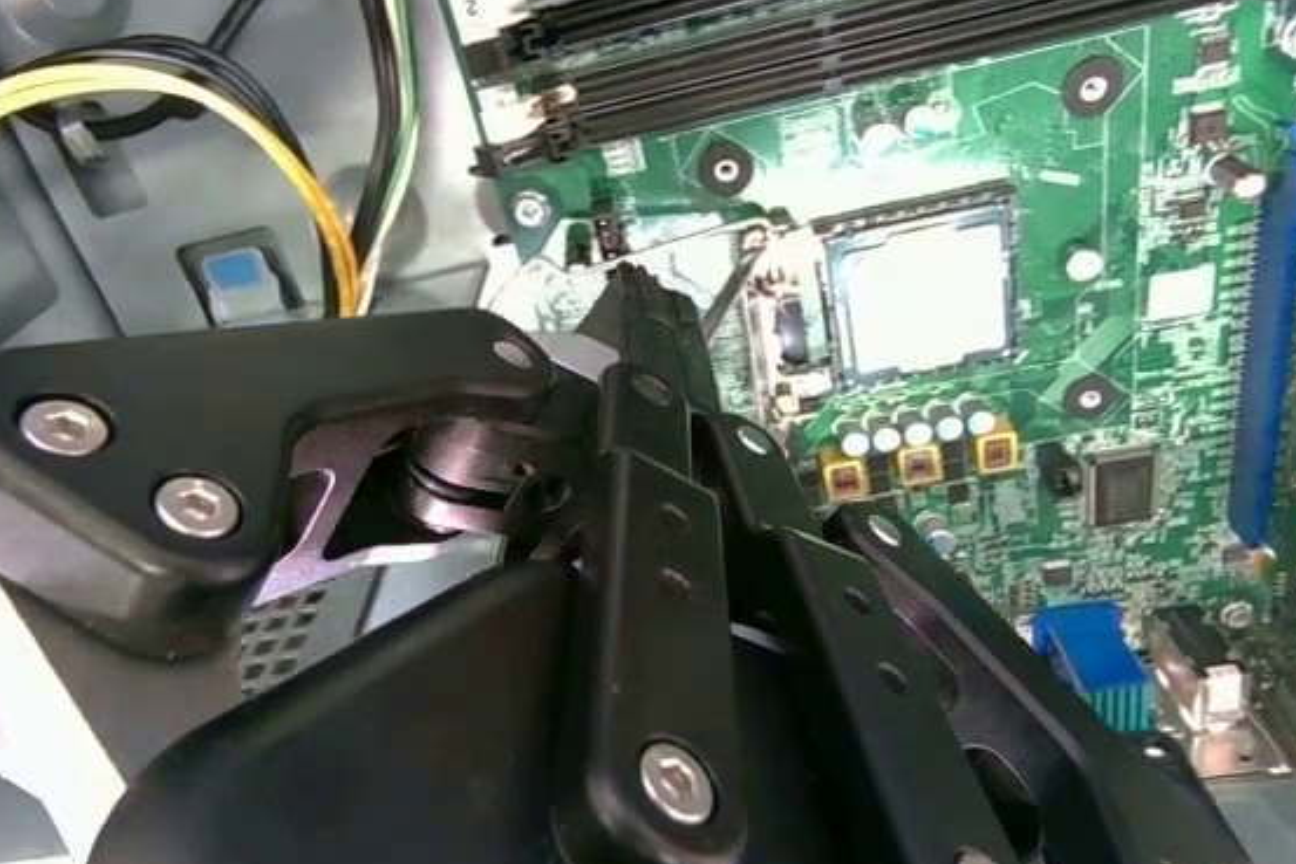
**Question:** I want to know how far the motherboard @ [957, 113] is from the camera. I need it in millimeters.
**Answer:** It's roughly 191 mm from the lens.

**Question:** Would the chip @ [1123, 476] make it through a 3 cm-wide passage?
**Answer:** Yes.

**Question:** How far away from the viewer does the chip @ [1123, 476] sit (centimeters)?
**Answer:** Approximately 23.0 cm.

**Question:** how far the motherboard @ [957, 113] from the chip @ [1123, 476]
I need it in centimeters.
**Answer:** Close to 10.6 cm.

